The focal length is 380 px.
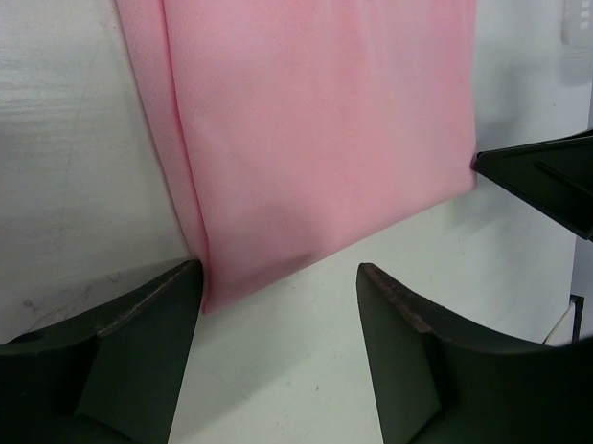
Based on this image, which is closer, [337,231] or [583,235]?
[337,231]

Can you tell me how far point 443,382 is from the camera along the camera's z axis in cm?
6.6

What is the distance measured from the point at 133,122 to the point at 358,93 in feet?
0.350

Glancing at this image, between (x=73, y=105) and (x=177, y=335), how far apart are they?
0.080 meters

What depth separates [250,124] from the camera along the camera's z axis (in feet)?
0.480

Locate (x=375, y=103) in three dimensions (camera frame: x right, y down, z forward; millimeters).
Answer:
(40, -61, 193)

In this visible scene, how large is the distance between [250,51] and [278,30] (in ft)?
0.055

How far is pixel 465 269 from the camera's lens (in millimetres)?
327

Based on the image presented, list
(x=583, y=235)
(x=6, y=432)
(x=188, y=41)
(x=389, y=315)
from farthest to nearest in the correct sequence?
(x=583, y=235)
(x=188, y=41)
(x=389, y=315)
(x=6, y=432)

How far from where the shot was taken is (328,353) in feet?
0.703

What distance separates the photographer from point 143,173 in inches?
5.19

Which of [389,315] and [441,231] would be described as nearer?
[389,315]

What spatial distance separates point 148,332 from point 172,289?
0.021 metres

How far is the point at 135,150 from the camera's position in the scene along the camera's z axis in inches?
5.08

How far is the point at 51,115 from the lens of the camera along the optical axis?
0.111m

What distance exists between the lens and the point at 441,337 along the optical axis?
7.4 cm

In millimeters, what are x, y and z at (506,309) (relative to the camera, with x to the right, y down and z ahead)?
(233, 97, 413)

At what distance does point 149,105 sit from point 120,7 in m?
0.031

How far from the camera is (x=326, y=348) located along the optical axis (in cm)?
21.2

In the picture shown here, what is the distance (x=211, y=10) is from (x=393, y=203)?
0.442 feet

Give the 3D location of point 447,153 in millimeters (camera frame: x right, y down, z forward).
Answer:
(100, -45, 249)

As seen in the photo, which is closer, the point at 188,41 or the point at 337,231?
the point at 188,41

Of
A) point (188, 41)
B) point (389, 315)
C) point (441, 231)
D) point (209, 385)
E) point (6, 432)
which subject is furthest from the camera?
point (441, 231)
